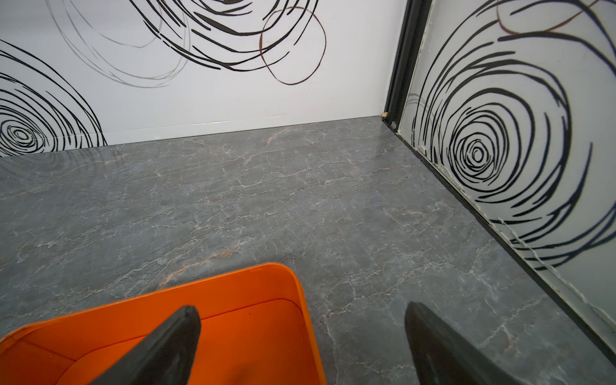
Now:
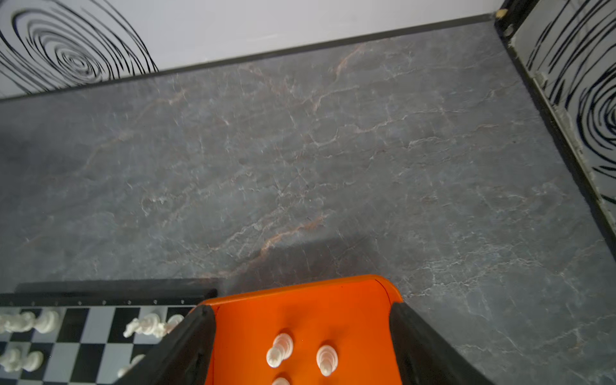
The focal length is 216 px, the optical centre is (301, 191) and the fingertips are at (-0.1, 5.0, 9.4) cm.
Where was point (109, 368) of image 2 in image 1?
out of view
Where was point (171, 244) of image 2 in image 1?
[36, 292]
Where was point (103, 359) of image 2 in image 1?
out of view
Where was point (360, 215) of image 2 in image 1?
[278, 239]
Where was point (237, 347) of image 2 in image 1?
out of view
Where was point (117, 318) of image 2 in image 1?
out of view
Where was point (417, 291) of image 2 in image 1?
[337, 309]
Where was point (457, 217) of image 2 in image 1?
[370, 232]
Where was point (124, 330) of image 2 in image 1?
out of view
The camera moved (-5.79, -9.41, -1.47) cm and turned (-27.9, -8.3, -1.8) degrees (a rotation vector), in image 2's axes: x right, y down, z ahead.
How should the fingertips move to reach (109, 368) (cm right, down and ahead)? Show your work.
In image 1: out of view, so can't triangulate
Depth ≈ 21.5 cm
Right of the camera ≈ -19.1 cm
Down from the camera ≈ 16.6 cm
From the fingertips = (right, down, depth) - fingertips = (-19.1, 16.6, 21.5) - (-0.1, 5.0, 9.4) = (-19.0, 11.6, 12.1) cm
Would closing now pinch that exact spot? no
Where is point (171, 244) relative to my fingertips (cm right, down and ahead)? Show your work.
In image 1: (36, 292)
Lens distortion: small
With the camera's turn undone = (36, 292) rotated by (27.9, 8.3, 1.8) degrees = (117, 169)
Parallax in y = 169 - 244 = -75 px
Pixels from centre = 169 - 191 = -22 px
Depth = (focal length × move down - pixels from centre × move ahead) / parallax = (216 × (-9.41) - (-22) × (-1.47)) / (-75) = (-2032.56 - 32.34) / (-75) = -2064.9 / (-75) = 27.5 cm
Right of the camera ≈ -16.5 cm
Down from the camera ≈ 6.3 cm
From the fingertips = (right, down, depth) - fingertips = (-16.5, 6.3, 27.5) - (-0.1, 5.0, 9.4) = (-16.4, 1.3, 18.1) cm
Would closing now pinch that exact spot? no
